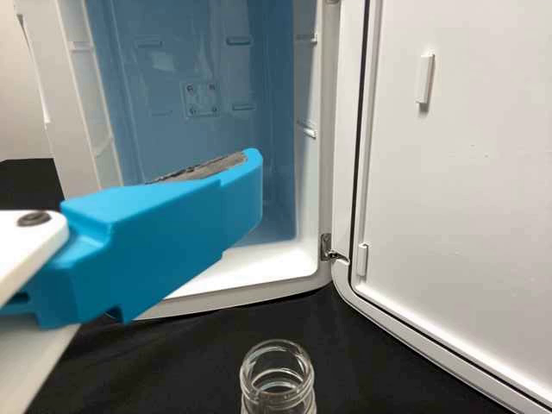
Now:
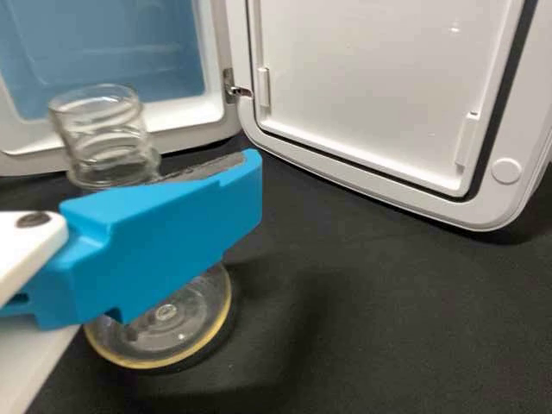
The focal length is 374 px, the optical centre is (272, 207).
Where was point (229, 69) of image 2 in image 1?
[328, 234]
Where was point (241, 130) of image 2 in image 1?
[331, 284]
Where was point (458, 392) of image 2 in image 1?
out of view
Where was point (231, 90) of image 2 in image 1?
[327, 253]
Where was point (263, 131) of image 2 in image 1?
[356, 294]
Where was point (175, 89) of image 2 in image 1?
[268, 231]
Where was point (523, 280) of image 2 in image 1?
out of view
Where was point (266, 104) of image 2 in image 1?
[362, 273]
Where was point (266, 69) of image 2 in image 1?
[365, 246]
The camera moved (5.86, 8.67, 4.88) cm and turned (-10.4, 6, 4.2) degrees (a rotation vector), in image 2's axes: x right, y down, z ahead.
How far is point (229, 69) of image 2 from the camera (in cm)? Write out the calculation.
Same point in image 1: (328, 234)
Lens distortion: small
Corrected for the turn = (328, 234) rotated by (10.4, -6, -4.2) degrees = (288, 163)
Shift in y = 163 - 69 = 94 px
Pixels from centre = 163 - 207 = -44 px
Depth = (focal length * move down - pixels from centre * move ahead) / shift = (374 * 8.67 - (-44) * 4.88) / 94 = (3242.58 - (-214.72)) / 94 = 3457.3 / 94 = 36.8 cm
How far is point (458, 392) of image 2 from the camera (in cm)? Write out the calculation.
Same point in image 1: out of view, so can't triangulate
Depth ≈ 18.1 cm
